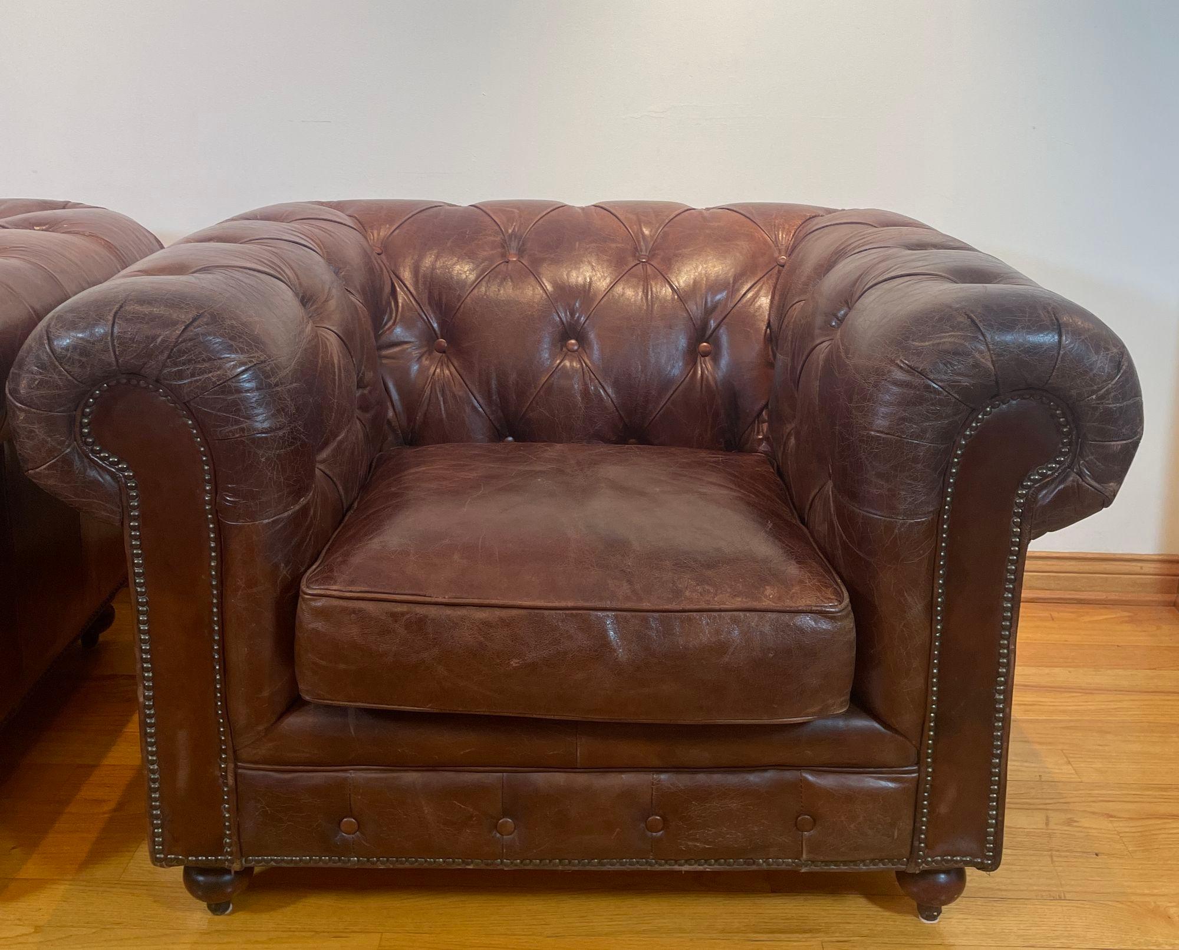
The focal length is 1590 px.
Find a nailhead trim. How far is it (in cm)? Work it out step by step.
Position in the image: (567, 864)
Opposite edges: (241, 860), (902, 864)
Apparent size = √((902 - 241)² + (864 - 860)²) = 661 px
Actual size ≈ 68.3 cm
Distance from the camera = focal length · actual size / apparent size = 1590 · 68.3 / 661 = 164.3 cm
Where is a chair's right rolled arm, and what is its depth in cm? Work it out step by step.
Position in the image: (938, 475)
Opposite edges: (919, 225), (967, 862)
Apparent size = √((967 - 919)² + (862 - 225)²) = 639 px
Actual size ≈ 62.9 cm
Distance from the camera = focal length · actual size / apparent size = 1590 · 62.9 / 639 = 156.5 cm
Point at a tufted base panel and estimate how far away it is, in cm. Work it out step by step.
Position in the image: (576, 815)
Opposite edges: (241, 815), (911, 819)
Apparent size = √((911 - 241)² + (819 - 815)²) = 670 px
Actual size ≈ 68.7 cm
Distance from the camera = focal length · actual size / apparent size = 1590 · 68.7 / 670 = 163.0 cm
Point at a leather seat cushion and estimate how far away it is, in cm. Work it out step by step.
Position in the image: (578, 589)
Opposite edges: (304, 580), (846, 599)
Apparent size = √((846 - 304)² + (599 - 580)²) = 542 px
Actual size ≈ 53.3 cm
Distance from the camera = focal length · actual size / apparent size = 1590 · 53.3 / 542 = 156.4 cm
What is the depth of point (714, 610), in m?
1.549
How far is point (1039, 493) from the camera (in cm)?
154.1
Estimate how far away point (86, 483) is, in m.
1.520
